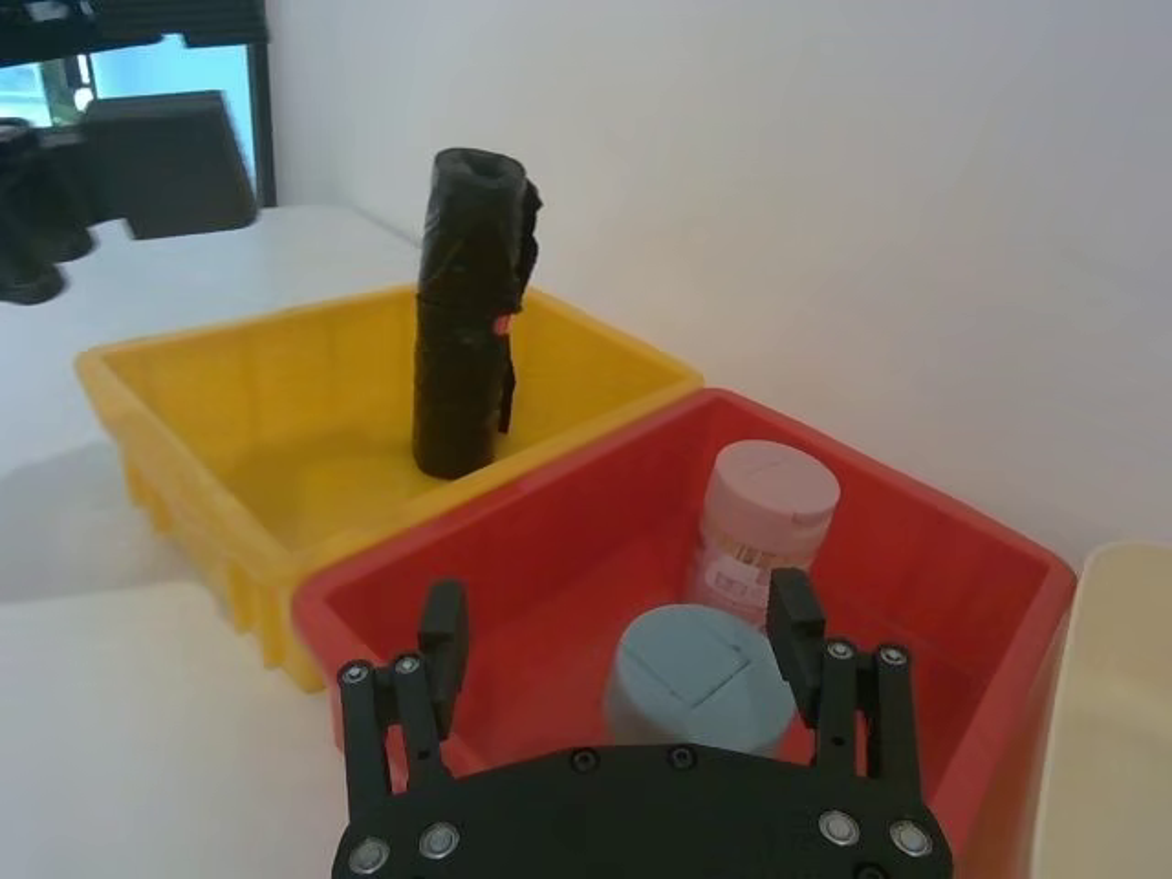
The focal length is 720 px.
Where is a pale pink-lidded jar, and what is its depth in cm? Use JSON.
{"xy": [762, 520], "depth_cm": 27.0}
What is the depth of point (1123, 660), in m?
0.317
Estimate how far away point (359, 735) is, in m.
0.135
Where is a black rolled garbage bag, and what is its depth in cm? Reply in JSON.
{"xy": [469, 312], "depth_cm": 33.5}
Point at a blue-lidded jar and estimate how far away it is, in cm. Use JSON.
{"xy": [689, 667], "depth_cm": 19.3}
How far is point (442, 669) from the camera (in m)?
0.149
